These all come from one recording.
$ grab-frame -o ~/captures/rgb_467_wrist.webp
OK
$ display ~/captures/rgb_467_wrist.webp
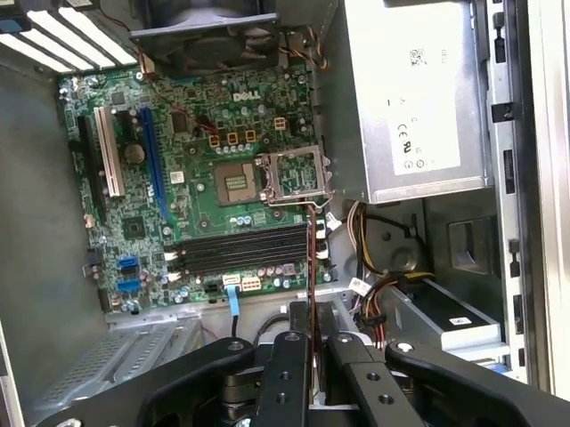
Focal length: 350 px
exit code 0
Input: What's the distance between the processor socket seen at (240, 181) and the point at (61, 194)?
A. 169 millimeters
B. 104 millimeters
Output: A. 169 millimeters
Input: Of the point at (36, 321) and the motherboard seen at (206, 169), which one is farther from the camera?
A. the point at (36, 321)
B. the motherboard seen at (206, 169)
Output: B. the motherboard seen at (206, 169)
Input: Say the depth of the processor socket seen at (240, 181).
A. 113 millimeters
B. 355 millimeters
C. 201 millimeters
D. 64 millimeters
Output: B. 355 millimeters
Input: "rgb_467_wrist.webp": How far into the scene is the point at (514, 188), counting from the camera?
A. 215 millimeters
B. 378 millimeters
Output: A. 215 millimeters
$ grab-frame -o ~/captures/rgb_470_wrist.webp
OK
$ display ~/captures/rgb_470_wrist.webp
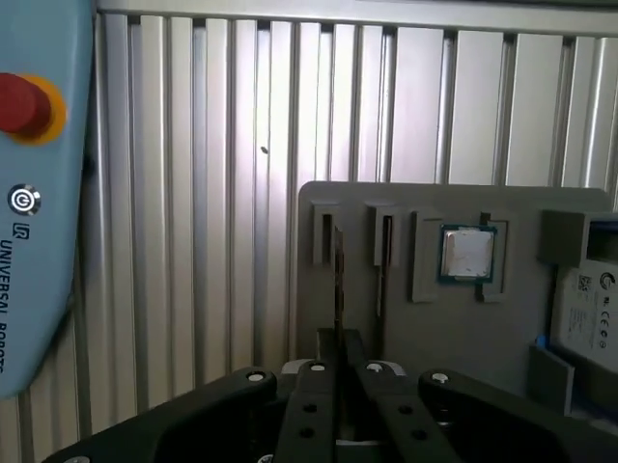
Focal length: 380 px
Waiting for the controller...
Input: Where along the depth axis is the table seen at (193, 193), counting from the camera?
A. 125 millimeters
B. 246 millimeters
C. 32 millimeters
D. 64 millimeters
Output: B. 246 millimeters
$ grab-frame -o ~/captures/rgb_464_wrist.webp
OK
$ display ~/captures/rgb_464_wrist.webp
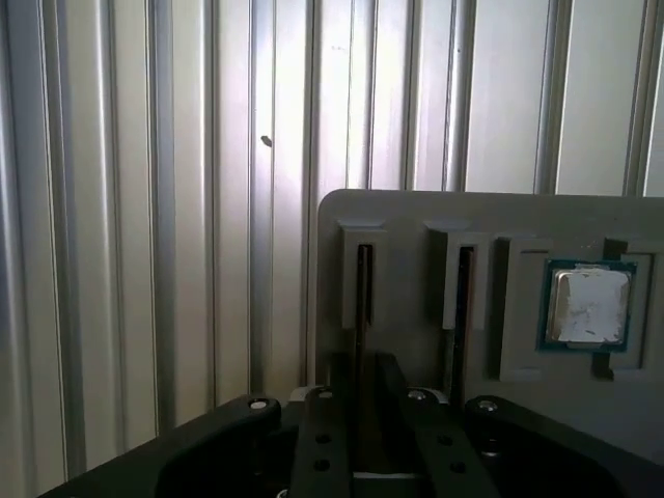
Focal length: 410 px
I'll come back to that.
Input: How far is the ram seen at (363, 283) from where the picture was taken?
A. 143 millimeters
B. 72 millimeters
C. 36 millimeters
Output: A. 143 millimeters
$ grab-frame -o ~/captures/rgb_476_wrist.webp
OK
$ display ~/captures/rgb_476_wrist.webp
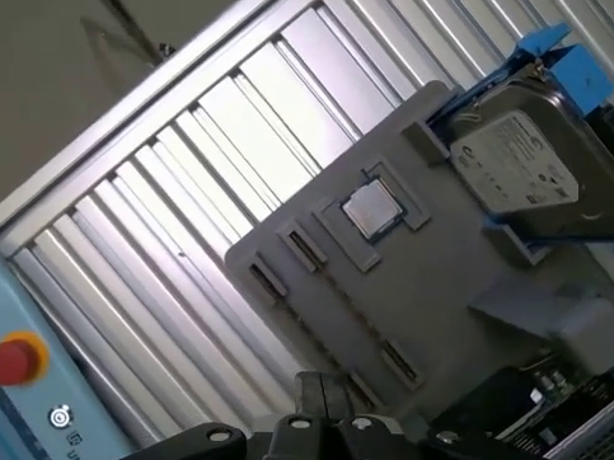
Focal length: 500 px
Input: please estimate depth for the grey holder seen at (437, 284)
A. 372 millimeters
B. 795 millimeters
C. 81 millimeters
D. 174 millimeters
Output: A. 372 millimeters
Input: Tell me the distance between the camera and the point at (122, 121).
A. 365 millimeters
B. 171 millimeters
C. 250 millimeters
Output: A. 365 millimeters
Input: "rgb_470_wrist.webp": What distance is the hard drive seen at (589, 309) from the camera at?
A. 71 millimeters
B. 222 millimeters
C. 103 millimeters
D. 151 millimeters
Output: B. 222 millimeters
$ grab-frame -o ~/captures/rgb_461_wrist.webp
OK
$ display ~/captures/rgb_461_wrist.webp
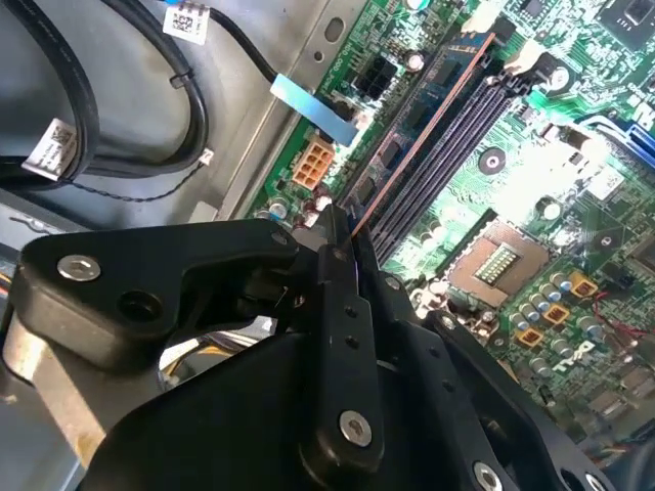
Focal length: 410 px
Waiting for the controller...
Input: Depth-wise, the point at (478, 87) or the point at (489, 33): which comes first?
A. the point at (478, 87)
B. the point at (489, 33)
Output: B. the point at (489, 33)
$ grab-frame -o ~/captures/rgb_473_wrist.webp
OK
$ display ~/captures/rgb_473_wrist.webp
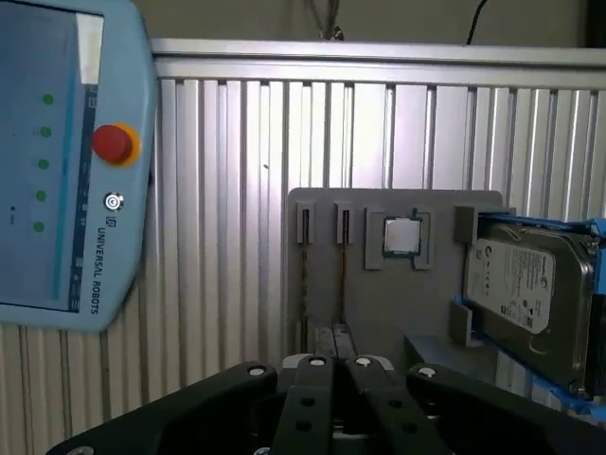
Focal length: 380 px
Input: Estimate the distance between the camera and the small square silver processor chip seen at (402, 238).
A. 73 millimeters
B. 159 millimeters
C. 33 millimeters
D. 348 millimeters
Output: D. 348 millimeters
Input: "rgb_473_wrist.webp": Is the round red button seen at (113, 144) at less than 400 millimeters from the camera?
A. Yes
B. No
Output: A. Yes
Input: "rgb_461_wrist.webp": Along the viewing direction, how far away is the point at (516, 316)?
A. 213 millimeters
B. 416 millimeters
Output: A. 213 millimeters
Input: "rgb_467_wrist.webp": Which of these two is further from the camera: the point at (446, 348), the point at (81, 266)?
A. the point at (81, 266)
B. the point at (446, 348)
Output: A. the point at (81, 266)
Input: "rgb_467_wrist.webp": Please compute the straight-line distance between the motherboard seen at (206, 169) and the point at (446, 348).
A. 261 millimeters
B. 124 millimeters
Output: A. 261 millimeters
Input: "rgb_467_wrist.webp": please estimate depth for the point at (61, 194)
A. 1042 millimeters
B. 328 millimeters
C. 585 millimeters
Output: B. 328 millimeters
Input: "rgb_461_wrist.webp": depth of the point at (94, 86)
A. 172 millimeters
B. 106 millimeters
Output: A. 172 millimeters
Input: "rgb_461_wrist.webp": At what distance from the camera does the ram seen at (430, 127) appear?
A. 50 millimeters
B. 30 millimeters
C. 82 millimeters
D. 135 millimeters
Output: D. 135 millimeters
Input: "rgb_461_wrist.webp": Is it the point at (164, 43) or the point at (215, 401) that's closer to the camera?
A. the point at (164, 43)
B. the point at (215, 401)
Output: B. the point at (215, 401)
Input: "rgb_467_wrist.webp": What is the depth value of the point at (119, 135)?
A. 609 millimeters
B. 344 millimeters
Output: B. 344 millimeters
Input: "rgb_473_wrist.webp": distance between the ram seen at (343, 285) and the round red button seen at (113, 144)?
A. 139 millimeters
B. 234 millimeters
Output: B. 234 millimeters
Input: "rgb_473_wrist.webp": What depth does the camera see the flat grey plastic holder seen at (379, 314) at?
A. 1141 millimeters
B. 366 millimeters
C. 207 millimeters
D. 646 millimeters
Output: B. 366 millimeters
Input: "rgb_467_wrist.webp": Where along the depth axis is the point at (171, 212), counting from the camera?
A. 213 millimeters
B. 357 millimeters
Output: B. 357 millimeters
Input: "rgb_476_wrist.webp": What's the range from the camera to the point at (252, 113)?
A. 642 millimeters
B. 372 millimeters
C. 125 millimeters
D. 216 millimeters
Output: B. 372 millimeters
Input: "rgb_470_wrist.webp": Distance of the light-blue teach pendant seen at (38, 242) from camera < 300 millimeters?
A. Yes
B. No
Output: A. Yes
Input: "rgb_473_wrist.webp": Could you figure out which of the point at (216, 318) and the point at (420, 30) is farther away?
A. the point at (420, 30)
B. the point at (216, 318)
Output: A. the point at (420, 30)
